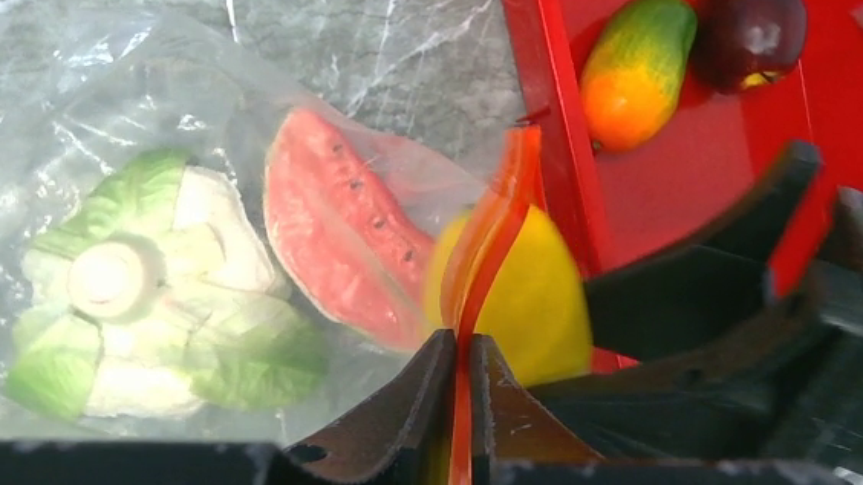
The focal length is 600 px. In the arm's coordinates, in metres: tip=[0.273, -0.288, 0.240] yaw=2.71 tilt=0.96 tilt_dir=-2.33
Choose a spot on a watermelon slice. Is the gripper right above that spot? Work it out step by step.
Watermelon slice: at (345, 240)
Where the gripper would land: (320, 303)
Error right in the picture ~ -0.002 m
Error up in the picture ~ 0.033 m
Picture right, in the arm's axes = (cos(yaw), sin(yaw)) = (cos(2.71), sin(2.71)) = (-0.908, 0.418)
Picture up, in the arm's axes = (-sin(yaw), cos(yaw)) = (-0.418, -0.908)
Move = error right * picture right + error up * picture up = -0.002 * (-0.908, 0.418) + 0.033 * (-0.418, -0.908) = (-0.012, -0.031) m
New position = tip + move = (0.273, -0.288) + (-0.012, -0.031) = (0.261, -0.319) m
Distance to move = sqrt((-0.012)**2 + (-0.031)**2) = 0.033 m
Lined up (within 0.02 m)? 0.033 >= 0.02, so no
